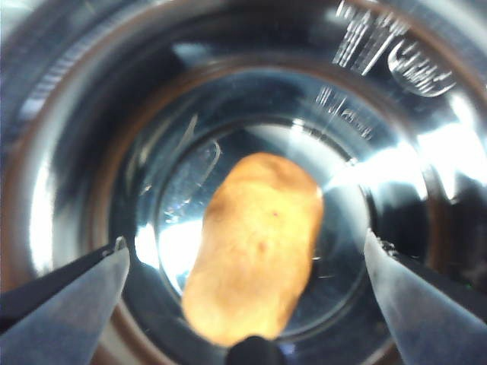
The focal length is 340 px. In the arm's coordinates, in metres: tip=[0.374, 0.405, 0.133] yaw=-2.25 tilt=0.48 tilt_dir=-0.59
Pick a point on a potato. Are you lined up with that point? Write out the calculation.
Potato: pixel (254, 247)
Where the gripper would land: (250, 245)
Gap right in the picture ≈ 0.002 m
Gap up in the picture ≈ -0.001 m
Picture right, in the arm's axes = (cos(yaw), sin(yaw)) = (cos(-2.25), sin(-2.25)) = (-0.628, -0.778)
Picture up, in the arm's axes = (-sin(yaw), cos(yaw)) = (0.778, -0.628)
Move = gap right × picture right + gap up × picture up = 0.002 × (-0.628, -0.778) + (-0.001) × (0.778, -0.628) = (-0.002, -0.001) m
New position = tip + move = (0.374, 0.405) + (-0.002, -0.001) = (0.372, 0.404) m
Length of the move = √((-0.002)² + (-0.001)²) = 0.002 m
Lined up (within 0.02 m)? 0.002 < 0.02, so yes
